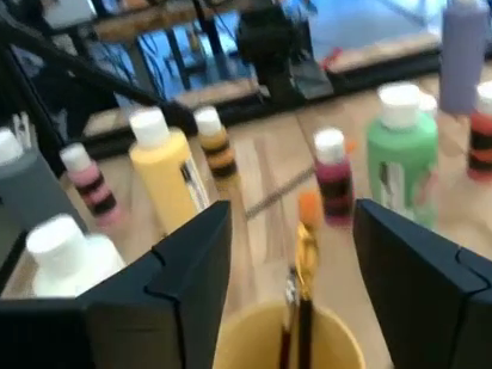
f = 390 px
> Which half of the photo, right or left, would you crop off to get rid of the white bottle located at (79,259)?
left
> Imagine showing someone this image flipped left-to-right; which object would they see farther left, the paintbrush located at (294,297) or the yellow bottle located at (161,155)?
the paintbrush
> Suppose the paintbrush leans over sideways onto the white bottle located at (79,259). Which side of the paintbrush should be propped, left or right, camera's view?
left
> Were both items moved onto the same ray from the camera without changing their distances, which would be the occluded one, the yellow bottle located at (161,155) or the paintbrush?
the yellow bottle
> If the camera swivels sideways, in which direction, left or right, does the yellow bottle located at (161,155) get centred before it is lost?
left
> Scanning this photo from top to bottom, which do you reach first, the white bottle located at (79,259) or the yellow bottle located at (161,155)?
the yellow bottle
